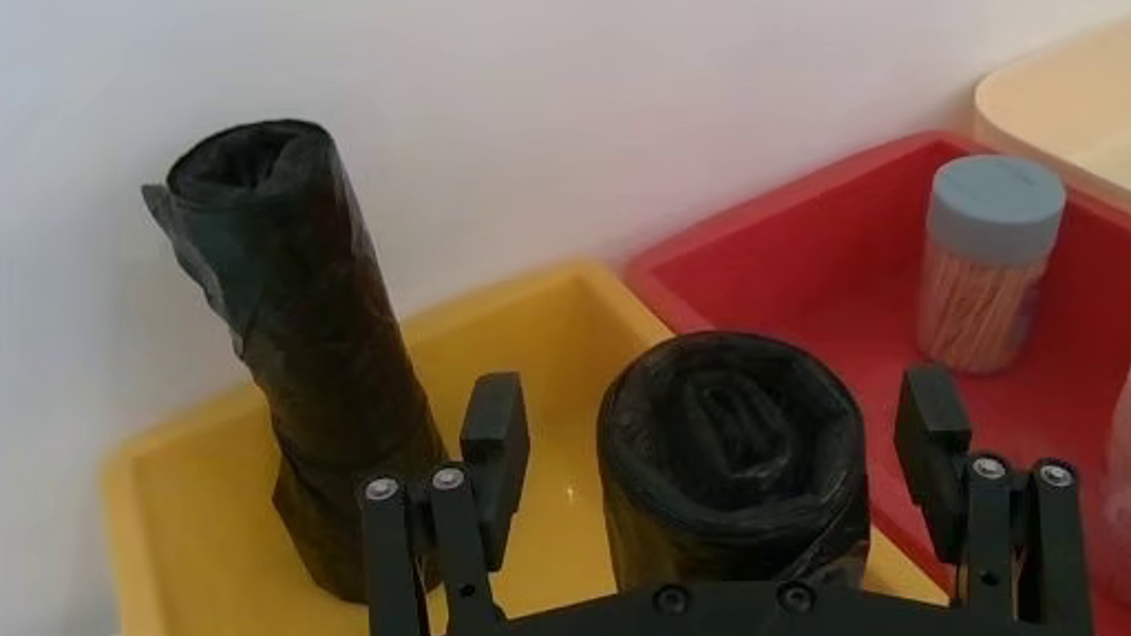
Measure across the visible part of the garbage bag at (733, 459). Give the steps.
Real span ≈ 4.2 cm
Endpoints: (599, 462), (864, 457)
Apparent span = √((864 − 599)² + (462 − 457)²) = 265 px
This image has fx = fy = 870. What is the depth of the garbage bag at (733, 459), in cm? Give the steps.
Distance from the camera = focal length × real span / apparent span = 870 × 4.2 / 265 = 13.8 cm
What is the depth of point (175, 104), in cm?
24.1
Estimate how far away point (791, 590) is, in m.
0.13
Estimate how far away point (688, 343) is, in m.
0.15
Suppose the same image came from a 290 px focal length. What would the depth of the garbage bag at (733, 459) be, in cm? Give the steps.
Distance from the camera = focal length × real span / apparent span = 290 × 4.2 / 265 = 4.6 cm
